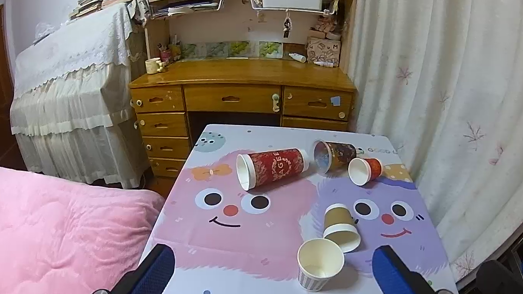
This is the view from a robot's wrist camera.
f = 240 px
### Length of the large red cup near (257, 169) (longest side)?
Roughly 19.4 centimetres

### In the real world, how wide is the large red cup near (257, 169)?
Roughly 7.6 centimetres

### How much distance lies between the pink blanket near (104, 225) and the large red cup near (257, 169), point to point?
Roughly 55.8 centimetres

### depth of the small red-and-white cup near (362, 169)
Roughly 62.2 centimetres

### Please tell me the depth of the large red cup near (257, 169) as seen from the camera.
Roughly 56.4 centimetres

